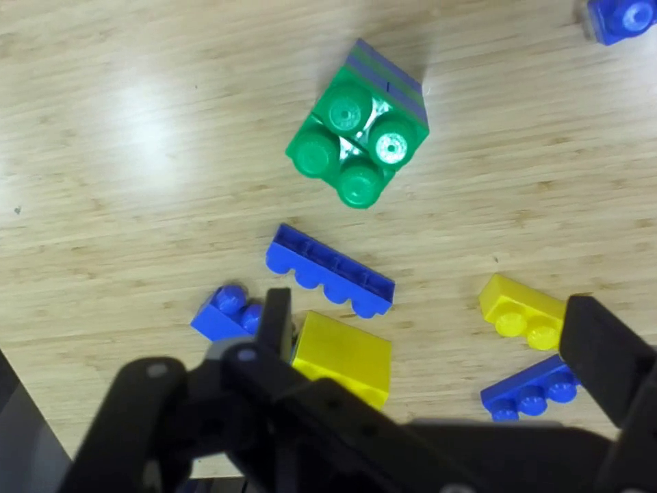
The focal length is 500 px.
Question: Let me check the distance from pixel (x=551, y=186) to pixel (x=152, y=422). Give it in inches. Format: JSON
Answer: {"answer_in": 16.5}

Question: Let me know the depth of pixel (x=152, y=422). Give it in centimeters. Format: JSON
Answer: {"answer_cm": 9.1}

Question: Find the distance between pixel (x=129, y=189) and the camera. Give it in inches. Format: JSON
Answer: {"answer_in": 19.2}

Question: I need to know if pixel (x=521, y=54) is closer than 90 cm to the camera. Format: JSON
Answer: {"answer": true}

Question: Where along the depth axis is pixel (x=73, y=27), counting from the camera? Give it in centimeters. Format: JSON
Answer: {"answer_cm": 42.7}

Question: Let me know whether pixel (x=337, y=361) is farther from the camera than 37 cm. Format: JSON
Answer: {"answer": true}

